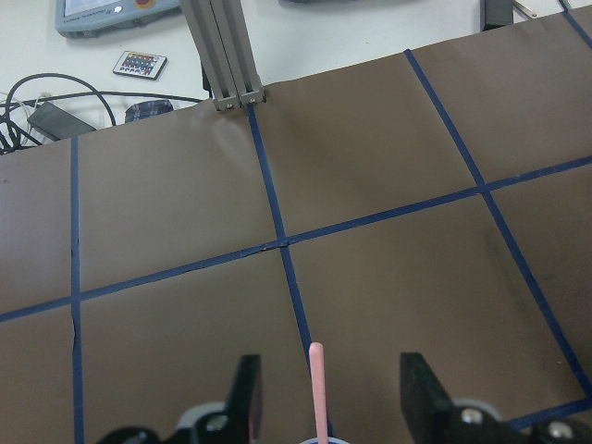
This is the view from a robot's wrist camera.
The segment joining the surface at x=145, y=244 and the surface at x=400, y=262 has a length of 0.296 meters.
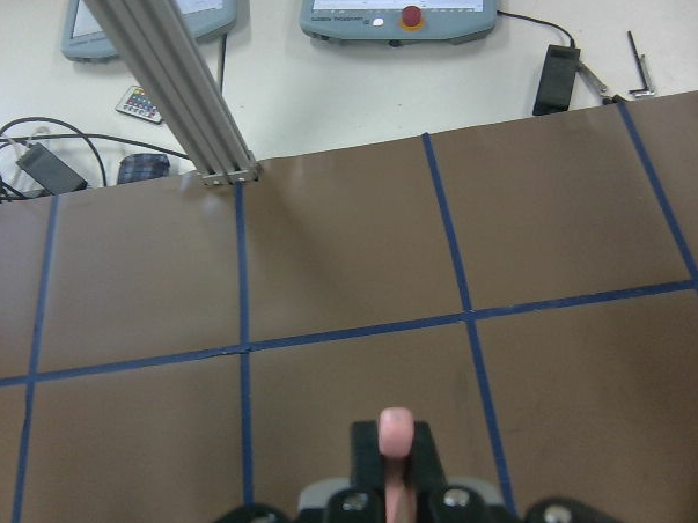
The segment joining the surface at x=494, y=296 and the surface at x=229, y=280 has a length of 0.295 meters.
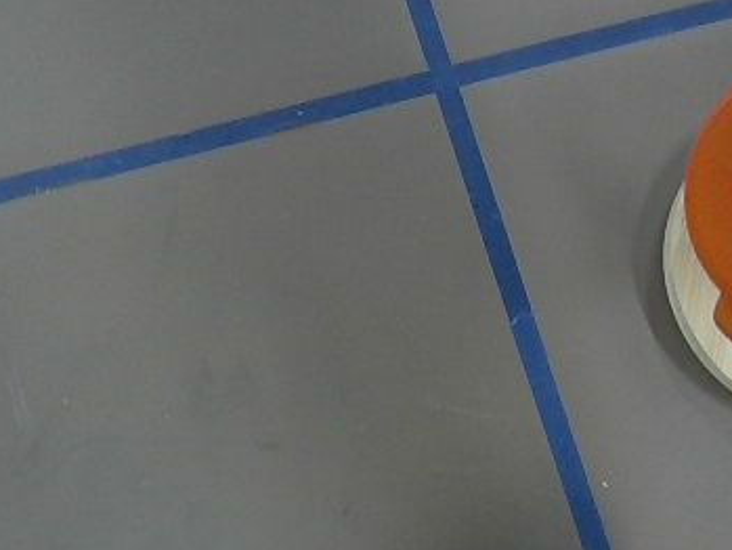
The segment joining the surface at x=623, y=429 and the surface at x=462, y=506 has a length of 0.069 meters.
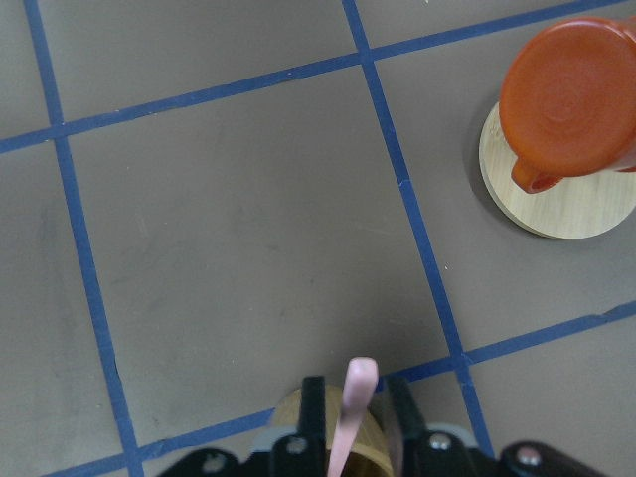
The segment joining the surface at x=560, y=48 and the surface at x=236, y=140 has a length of 0.222 meters.
